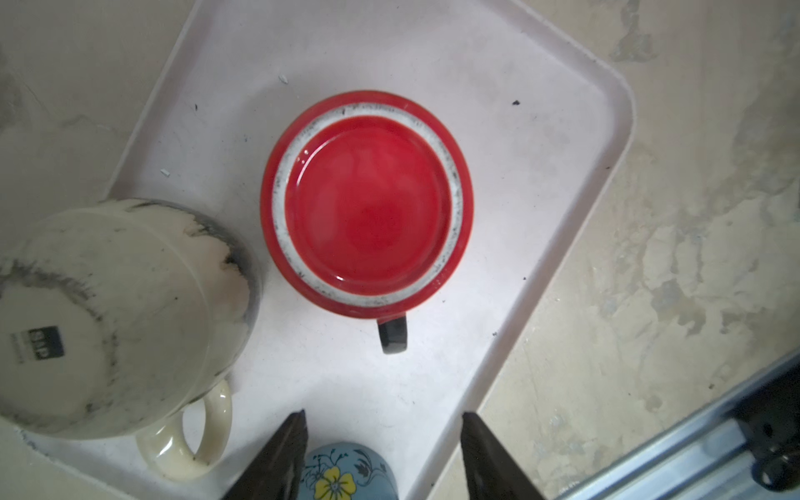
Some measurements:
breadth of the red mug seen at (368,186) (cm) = 7.7
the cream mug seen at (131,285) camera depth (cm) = 10.2
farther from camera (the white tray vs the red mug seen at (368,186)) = white tray
